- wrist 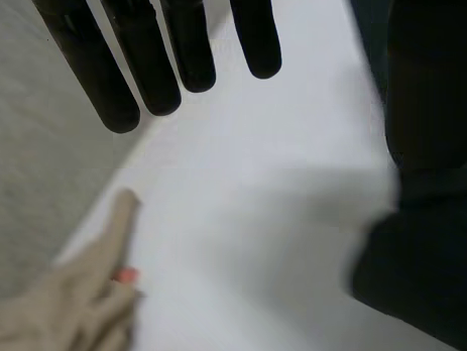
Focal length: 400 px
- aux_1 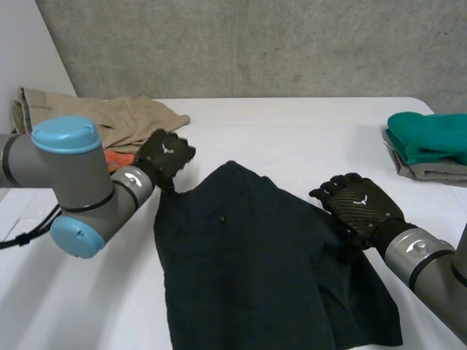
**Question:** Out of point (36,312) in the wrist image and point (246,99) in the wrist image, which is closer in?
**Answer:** Point (36,312) in the wrist image.

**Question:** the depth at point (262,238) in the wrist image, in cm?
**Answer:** 24.8 centimetres.

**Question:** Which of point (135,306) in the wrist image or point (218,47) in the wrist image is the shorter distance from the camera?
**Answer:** Point (135,306) in the wrist image.

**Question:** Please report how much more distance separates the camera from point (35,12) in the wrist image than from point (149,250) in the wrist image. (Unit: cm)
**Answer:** 17.0 centimetres.

